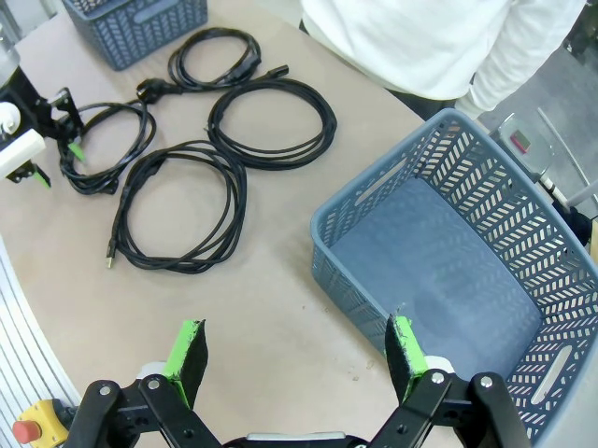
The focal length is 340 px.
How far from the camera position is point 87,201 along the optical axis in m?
0.390

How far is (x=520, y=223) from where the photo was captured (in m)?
0.337

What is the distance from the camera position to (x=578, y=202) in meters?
1.374

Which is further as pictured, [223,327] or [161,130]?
[161,130]

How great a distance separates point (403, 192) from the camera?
42.1cm

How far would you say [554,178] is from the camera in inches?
62.14

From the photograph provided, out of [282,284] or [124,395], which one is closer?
[124,395]

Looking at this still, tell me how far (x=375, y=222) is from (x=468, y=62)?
29.4 centimetres

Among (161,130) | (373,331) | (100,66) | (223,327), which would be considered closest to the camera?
(373,331)

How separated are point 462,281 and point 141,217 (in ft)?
1.339

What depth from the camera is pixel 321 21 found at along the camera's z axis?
1.599 ft

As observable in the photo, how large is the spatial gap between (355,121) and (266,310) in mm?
287

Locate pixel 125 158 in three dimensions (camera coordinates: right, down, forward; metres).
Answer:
(-0.222, -0.095, 0.386)

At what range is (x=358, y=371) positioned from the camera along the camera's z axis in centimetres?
34.6

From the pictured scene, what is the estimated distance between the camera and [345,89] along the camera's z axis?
1.582ft

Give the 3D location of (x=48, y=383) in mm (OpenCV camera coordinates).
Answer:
(-430, 258, 420)

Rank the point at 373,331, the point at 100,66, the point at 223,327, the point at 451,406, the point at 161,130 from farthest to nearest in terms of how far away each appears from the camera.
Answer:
the point at 100,66 > the point at 161,130 > the point at 223,327 > the point at 373,331 > the point at 451,406

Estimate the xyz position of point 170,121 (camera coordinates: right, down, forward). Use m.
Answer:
(-0.183, -0.158, 0.440)

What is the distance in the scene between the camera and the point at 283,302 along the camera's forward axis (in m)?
0.367

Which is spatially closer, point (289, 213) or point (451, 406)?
point (451, 406)

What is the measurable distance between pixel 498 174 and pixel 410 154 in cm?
10.7

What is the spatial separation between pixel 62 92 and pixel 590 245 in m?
2.018

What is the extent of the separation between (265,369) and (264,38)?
0.511 meters
